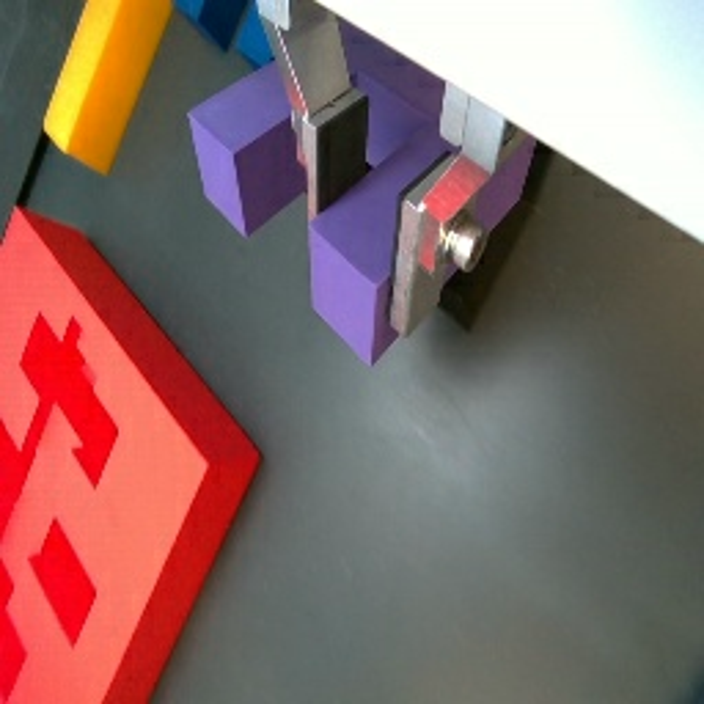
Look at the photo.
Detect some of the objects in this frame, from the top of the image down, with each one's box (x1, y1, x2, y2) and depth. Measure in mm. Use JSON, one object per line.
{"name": "yellow block", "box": [44, 0, 170, 173], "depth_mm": 319}
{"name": "blue block", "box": [236, 3, 275, 69], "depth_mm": 266}
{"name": "red puzzle board", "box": [0, 209, 258, 704], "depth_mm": 254}

